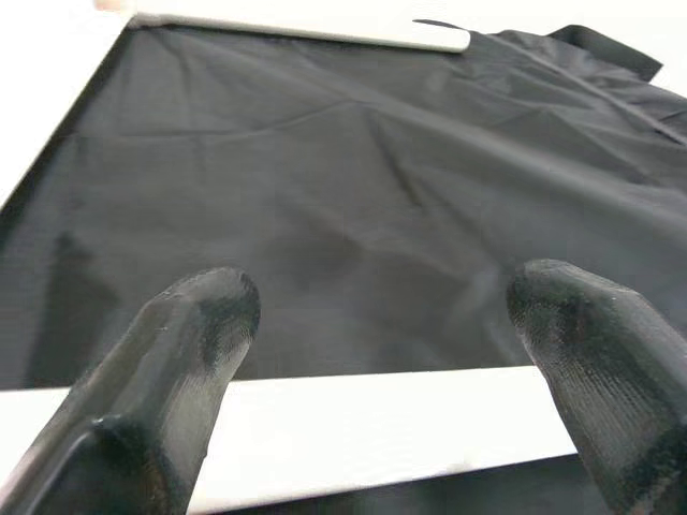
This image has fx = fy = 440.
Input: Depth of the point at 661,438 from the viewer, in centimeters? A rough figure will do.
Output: 6 centimeters.
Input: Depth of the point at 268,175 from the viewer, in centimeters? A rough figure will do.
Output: 27 centimeters.
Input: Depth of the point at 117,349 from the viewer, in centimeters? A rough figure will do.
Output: 6 centimeters.
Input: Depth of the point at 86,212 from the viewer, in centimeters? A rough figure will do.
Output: 22 centimeters.
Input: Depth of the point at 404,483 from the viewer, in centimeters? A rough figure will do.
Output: 13 centimeters.
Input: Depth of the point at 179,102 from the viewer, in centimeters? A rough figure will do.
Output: 32 centimeters.
